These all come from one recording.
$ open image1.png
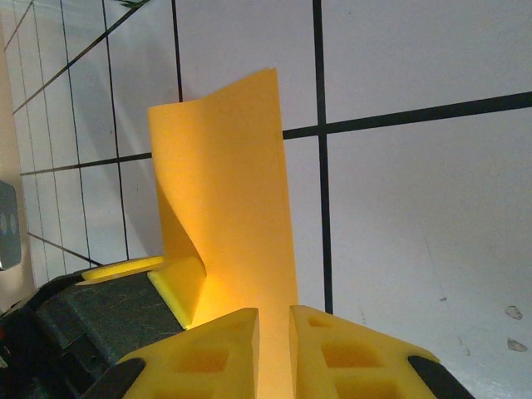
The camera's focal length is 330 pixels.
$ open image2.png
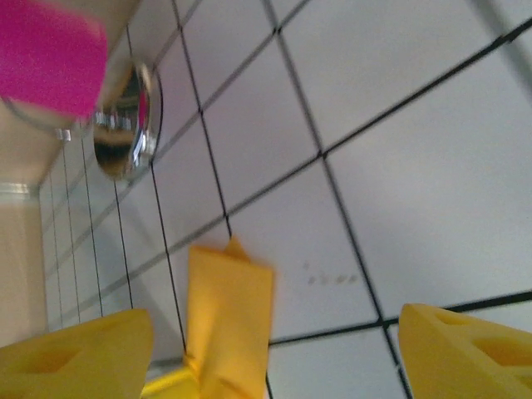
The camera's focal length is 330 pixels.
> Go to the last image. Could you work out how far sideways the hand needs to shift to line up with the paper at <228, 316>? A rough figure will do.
3 centimetres to the left
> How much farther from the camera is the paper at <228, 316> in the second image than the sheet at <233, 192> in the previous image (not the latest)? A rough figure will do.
9 centimetres
